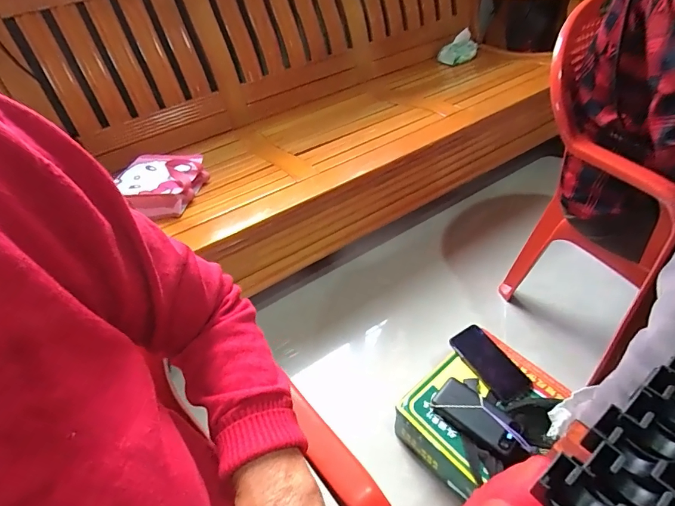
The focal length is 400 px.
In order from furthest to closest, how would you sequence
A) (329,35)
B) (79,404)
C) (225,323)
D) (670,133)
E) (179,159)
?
(329,35) > (179,159) > (670,133) > (225,323) > (79,404)

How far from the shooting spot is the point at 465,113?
1199mm

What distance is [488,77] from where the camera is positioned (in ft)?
4.63

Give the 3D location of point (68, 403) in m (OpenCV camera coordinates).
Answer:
(-0.114, 0.064, 0.169)

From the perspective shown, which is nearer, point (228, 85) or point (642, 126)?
point (642, 126)

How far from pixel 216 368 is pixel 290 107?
1.31 meters

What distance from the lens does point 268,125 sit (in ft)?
4.71

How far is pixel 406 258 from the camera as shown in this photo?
1.26 meters

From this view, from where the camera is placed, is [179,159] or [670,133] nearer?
[670,133]

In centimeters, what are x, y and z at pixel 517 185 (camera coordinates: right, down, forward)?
(71.1, -26.5, 157.9)

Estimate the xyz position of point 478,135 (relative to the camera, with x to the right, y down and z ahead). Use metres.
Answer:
(0.430, -0.360, 1.221)

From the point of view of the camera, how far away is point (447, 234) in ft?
4.25

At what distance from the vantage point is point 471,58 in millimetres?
1675

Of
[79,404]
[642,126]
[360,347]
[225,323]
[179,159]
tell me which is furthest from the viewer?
[360,347]

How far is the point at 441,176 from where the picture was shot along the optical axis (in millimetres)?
1207

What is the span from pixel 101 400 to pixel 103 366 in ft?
0.05

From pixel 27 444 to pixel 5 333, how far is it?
43 millimetres

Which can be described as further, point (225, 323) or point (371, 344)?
point (371, 344)

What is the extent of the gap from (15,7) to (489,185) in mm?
1518

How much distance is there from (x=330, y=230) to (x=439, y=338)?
0.42 meters

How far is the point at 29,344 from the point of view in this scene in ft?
0.52

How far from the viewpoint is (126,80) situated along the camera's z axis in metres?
1.18

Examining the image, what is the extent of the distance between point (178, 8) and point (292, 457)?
1.34 metres
